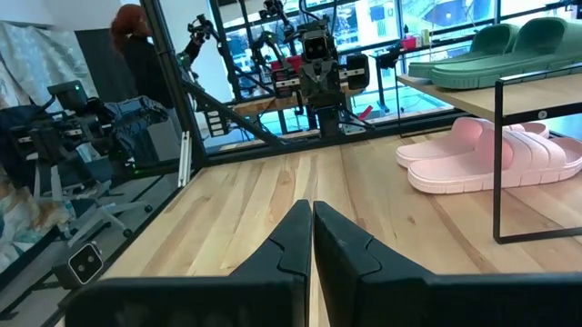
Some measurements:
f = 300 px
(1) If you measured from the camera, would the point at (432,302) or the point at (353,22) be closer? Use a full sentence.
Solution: Of the point at (432,302) and the point at (353,22), the shallower in depth is the point at (432,302).
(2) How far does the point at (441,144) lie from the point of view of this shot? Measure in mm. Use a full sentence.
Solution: The depth of the point at (441,144) is 559 mm.
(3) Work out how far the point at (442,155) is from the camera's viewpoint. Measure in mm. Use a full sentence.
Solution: Relative to the camera, the point at (442,155) sits at a depth of 507 mm.
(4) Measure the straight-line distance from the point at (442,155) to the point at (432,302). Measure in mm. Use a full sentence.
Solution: Between the point at (442,155) and the point at (432,302), the distance is 529 mm.
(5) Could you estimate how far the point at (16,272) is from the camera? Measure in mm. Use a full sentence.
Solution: The z-distance from the camera to the point at (16,272) is 2164 mm.
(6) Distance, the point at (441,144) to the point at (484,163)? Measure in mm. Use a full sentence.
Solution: The actual distance between the point at (441,144) and the point at (484,163) is close to 112 mm.
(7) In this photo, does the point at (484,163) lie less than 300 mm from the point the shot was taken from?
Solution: Nope
